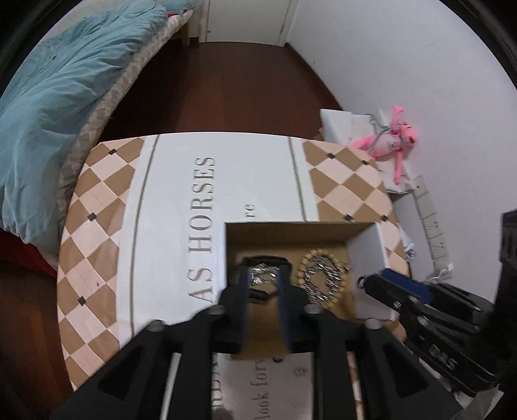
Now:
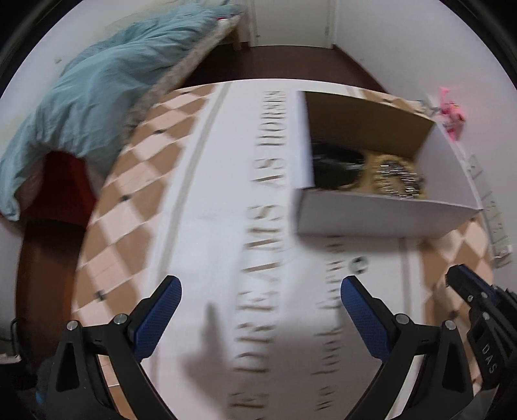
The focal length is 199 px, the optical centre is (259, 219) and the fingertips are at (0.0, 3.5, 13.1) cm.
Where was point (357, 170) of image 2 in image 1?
[280, 292]
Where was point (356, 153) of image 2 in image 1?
[283, 264]
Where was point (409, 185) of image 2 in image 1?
[333, 280]
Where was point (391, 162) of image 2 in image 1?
[320, 257]
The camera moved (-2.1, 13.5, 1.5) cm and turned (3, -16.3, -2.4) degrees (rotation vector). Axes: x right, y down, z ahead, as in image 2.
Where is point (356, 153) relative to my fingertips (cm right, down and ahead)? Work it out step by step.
Match in image 1: (283, 264)
Lens distortion: too large to triangulate
Depth by eye: about 18.5 cm
Right of the camera: about 10.3 cm
Down from the camera: about -7.0 cm
From the fingertips = (right, down, depth) - fingertips = (10.3, -7.0, 18.5) - (0.0, 3.5, 13.1) = (10.3, -10.5, 5.4) cm
Between the fingers? no
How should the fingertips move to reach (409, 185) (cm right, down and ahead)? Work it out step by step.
Match in image 1: (333, 280)
Lens distortion: too large to triangulate
Depth by eye: about 17.9 cm
Right of the camera: about 17.3 cm
Down from the camera: about -3.9 cm
From the fingertips = (right, down, depth) - fingertips = (17.3, -3.9, 17.9) - (0.0, 3.5, 13.1) = (17.3, -7.4, 4.8) cm
Between the fingers? no
